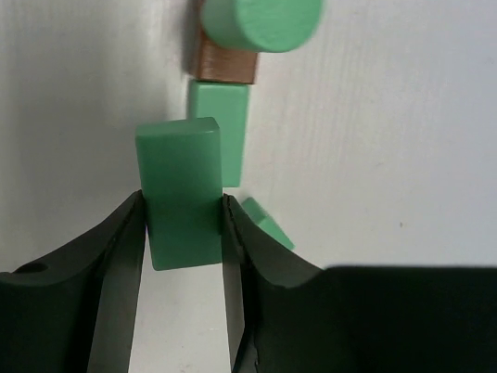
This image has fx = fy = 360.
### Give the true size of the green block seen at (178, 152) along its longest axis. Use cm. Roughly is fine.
around 6 centimeters

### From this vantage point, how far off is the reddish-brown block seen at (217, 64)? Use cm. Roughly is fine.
around 17 centimeters

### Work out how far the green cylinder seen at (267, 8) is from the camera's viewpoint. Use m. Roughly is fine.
around 0.11 meters

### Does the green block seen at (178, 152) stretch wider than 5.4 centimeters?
no

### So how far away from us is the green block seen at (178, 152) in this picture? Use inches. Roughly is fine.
around 5 inches

